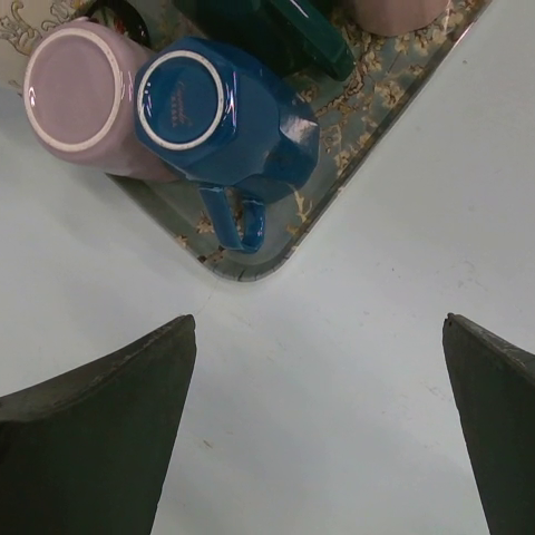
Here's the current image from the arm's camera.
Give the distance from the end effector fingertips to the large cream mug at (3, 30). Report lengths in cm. Roughly 26.0 cm
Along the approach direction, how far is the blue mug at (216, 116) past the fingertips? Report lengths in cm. Roughly 10.5 cm
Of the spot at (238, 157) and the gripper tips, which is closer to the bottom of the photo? The gripper tips
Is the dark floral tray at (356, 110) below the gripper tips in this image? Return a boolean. False
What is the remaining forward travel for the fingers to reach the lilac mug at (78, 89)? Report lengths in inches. Roughly 6.4 in
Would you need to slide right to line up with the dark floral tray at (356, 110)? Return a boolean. True
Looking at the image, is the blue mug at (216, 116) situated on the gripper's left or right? Left
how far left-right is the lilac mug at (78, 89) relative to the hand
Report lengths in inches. Left 5.6 in
